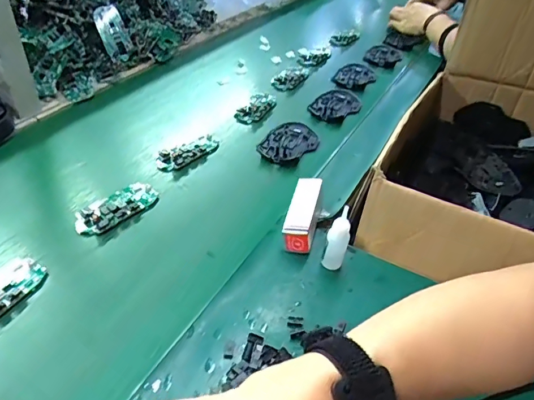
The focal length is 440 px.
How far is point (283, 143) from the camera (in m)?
0.653
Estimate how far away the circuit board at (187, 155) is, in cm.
61.2
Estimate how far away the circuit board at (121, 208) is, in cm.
50.6
